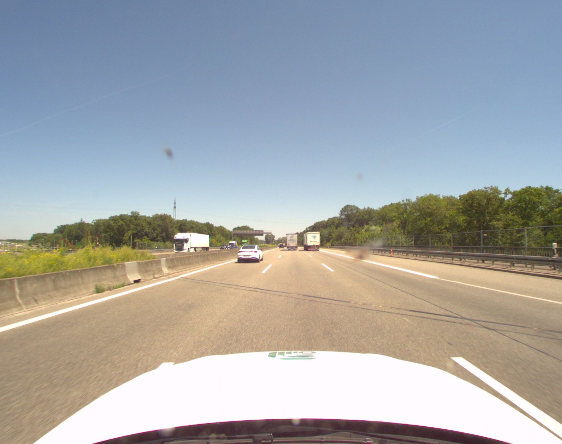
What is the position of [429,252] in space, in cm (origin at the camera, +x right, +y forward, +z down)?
(1303, 2547, 263)

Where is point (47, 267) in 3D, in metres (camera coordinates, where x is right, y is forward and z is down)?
(-6.93, 8.89, 1.37)

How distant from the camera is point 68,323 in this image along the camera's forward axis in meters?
6.34

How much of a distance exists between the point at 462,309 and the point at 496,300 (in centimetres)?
177

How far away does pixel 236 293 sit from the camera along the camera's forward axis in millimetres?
9458

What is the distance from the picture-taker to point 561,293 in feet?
26.9

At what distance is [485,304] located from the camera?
7047 millimetres

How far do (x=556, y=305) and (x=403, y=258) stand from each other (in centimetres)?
2045

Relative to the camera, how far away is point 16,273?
7514 mm

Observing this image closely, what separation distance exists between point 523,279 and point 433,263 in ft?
28.8

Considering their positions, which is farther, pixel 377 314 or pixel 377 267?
pixel 377 267

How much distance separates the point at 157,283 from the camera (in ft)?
42.6

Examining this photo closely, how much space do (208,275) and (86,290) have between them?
653 cm

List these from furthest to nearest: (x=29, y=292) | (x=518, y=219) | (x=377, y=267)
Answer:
(x=518, y=219), (x=377, y=267), (x=29, y=292)

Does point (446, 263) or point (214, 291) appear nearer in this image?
point (214, 291)

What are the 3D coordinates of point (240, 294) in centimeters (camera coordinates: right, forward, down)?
(-128, 937, 229)

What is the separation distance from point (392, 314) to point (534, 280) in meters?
8.73

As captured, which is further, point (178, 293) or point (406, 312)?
point (178, 293)

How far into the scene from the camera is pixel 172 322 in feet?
19.8

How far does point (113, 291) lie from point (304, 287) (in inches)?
271

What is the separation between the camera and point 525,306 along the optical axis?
263 inches

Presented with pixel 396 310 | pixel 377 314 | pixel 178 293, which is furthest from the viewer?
pixel 178 293

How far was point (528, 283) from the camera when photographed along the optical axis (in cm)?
1033
